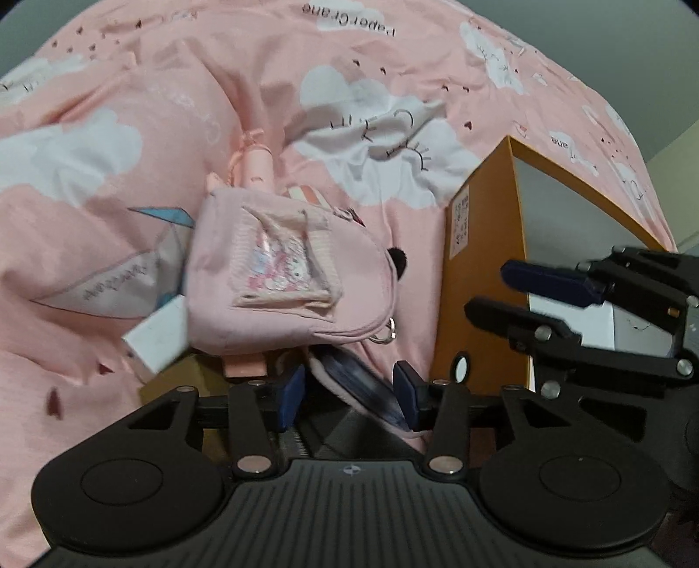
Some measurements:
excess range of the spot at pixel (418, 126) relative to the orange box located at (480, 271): 4in.
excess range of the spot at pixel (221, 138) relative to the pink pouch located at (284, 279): 2in.
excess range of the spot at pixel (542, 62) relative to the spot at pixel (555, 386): 29in.
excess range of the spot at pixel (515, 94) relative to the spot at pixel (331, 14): 6in.
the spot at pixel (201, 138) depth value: 8in.
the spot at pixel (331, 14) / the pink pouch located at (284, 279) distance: 22in.
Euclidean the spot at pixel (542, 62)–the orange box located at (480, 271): 47in.
